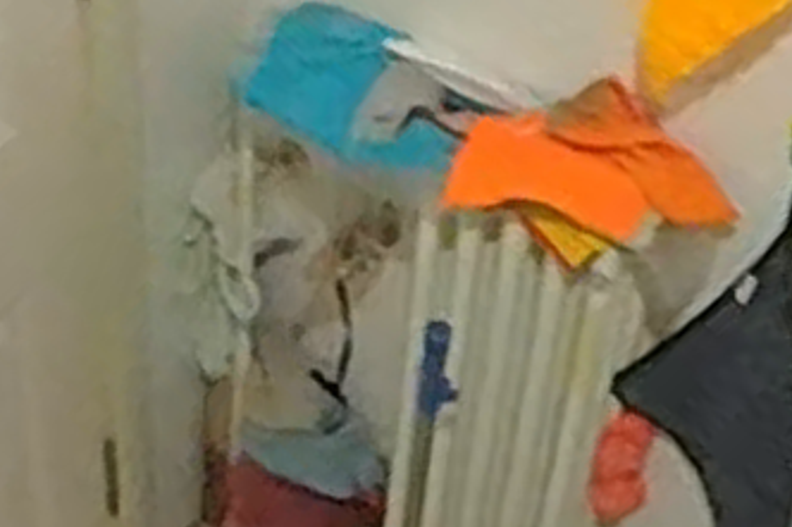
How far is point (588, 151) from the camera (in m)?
1.516
